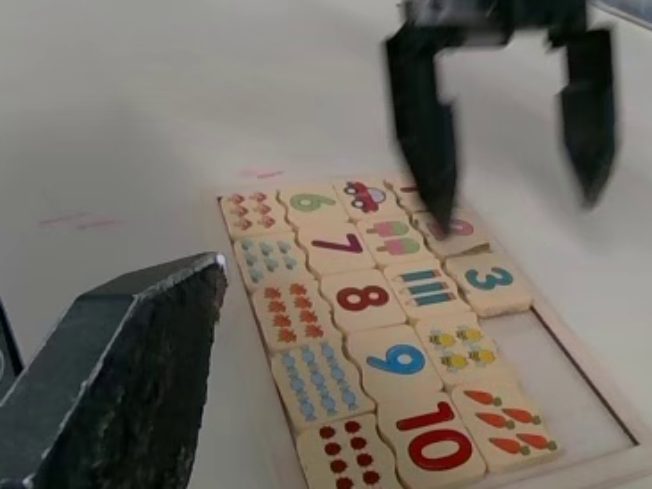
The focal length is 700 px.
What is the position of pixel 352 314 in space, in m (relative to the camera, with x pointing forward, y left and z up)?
(0.275, -0.011, -0.028)

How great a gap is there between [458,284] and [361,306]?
45 mm

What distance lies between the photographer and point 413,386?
24.6cm

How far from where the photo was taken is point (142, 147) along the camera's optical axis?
0.382 m

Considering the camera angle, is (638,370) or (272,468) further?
(638,370)

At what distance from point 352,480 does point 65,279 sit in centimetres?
14.6

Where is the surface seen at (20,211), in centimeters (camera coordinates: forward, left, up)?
(32.7, 13.6, 1.5)

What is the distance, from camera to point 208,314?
0.322 ft

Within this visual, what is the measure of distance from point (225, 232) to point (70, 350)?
25.4 centimetres

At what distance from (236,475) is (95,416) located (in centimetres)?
16.1

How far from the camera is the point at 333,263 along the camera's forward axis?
0.302 metres

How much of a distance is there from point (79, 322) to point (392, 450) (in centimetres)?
16.8

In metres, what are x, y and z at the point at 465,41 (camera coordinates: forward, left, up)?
(0.282, -0.057, 0.083)

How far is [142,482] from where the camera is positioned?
0.242ft

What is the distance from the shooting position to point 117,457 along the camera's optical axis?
6.8 cm

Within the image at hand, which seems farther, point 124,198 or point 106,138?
point 106,138

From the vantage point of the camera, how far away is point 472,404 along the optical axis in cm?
24.0

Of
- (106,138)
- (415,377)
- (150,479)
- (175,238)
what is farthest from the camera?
(106,138)

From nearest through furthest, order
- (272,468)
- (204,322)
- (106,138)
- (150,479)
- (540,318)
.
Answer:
(150,479)
(204,322)
(272,468)
(540,318)
(106,138)

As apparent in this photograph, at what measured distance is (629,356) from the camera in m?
0.268

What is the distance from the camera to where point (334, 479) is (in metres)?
0.214

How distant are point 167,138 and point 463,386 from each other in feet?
0.746

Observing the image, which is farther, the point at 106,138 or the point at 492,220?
the point at 106,138
